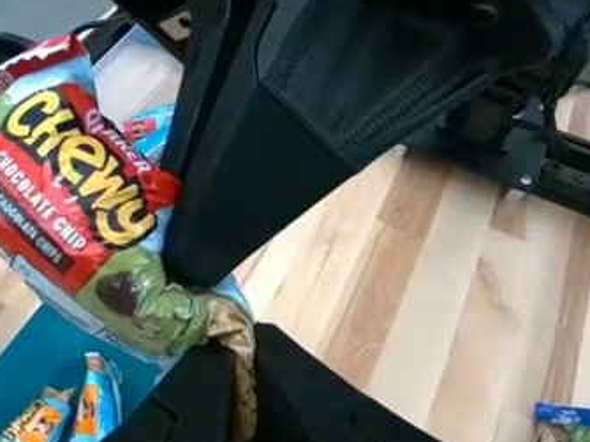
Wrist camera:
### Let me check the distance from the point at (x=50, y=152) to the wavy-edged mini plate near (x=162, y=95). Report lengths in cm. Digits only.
Not visible.

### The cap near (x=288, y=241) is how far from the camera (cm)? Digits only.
No cap in view.

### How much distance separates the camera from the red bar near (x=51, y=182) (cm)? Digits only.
9.7

